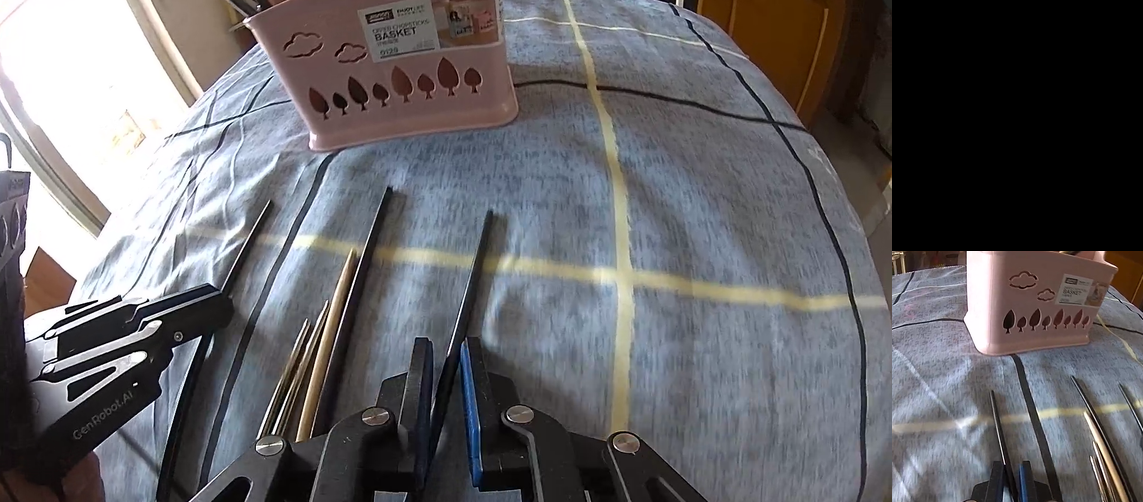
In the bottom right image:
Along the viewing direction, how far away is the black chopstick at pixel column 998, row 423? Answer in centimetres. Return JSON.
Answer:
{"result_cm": 14.3}
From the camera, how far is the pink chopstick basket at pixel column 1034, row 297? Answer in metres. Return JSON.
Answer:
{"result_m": 0.175}
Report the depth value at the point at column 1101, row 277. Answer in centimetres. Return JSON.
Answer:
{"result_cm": 17.8}
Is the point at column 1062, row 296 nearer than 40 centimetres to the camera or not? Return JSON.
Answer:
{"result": true}
